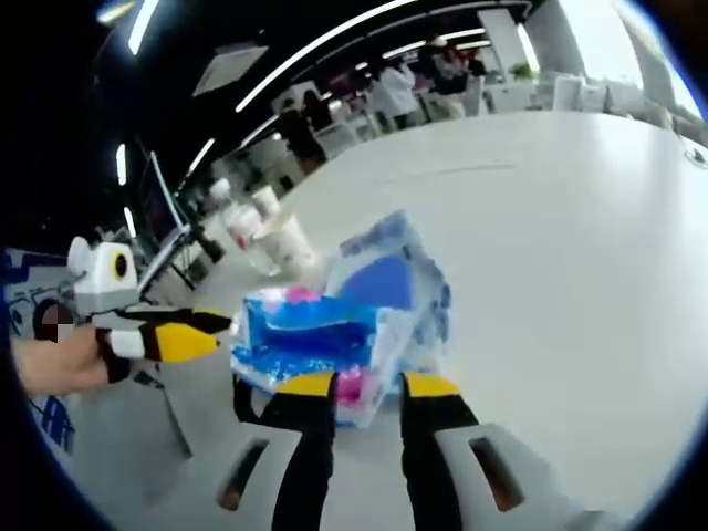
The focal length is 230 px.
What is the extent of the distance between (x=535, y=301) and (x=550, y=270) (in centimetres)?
4.0

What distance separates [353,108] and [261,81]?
7.070 ft

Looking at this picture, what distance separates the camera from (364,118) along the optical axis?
2991mm

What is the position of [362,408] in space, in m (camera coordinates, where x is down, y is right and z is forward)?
(0.078, -0.002, 0.115)

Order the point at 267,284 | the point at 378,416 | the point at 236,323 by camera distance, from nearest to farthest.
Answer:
the point at 378,416, the point at 236,323, the point at 267,284

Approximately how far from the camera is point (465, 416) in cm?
6.6

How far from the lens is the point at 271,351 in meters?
0.169

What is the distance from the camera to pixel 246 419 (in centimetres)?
17.1

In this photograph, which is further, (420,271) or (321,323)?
(420,271)

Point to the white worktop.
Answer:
(575, 254)

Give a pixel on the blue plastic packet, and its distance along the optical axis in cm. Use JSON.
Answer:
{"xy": [352, 321], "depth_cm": 14.0}

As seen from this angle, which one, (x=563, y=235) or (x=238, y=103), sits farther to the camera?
(x=238, y=103)

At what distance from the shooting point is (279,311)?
187 millimetres

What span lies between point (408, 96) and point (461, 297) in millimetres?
2920

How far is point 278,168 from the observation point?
153.91 inches

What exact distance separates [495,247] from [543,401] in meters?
0.159

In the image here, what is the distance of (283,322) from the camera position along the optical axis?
16.9cm

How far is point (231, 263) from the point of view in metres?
0.535

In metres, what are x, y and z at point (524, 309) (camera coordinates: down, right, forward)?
(0.031, 0.127, 0.153)
